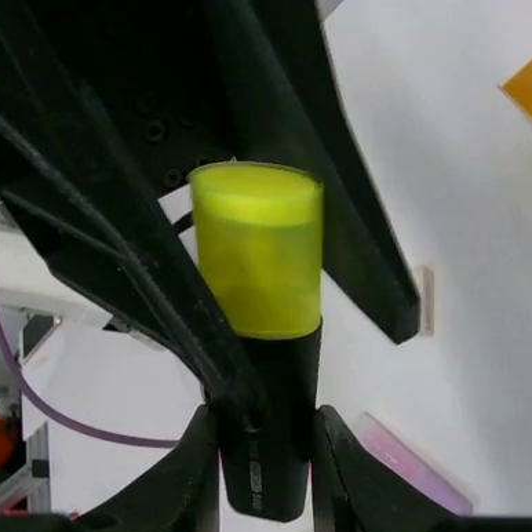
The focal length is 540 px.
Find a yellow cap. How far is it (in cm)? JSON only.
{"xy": [257, 210], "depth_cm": 9.8}
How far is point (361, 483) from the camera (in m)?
0.090
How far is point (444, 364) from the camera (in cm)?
41.4
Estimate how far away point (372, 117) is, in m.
0.517
